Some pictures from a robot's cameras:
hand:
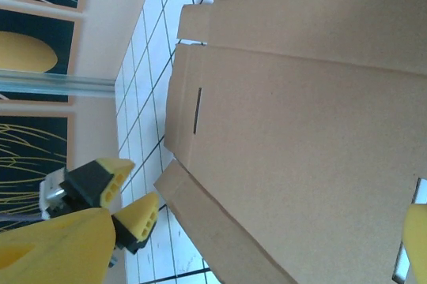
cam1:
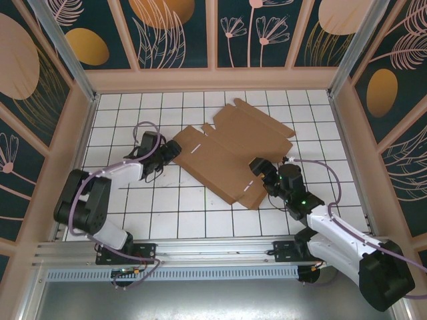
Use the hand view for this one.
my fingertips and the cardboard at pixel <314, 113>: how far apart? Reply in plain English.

About 139 mm straight-line.

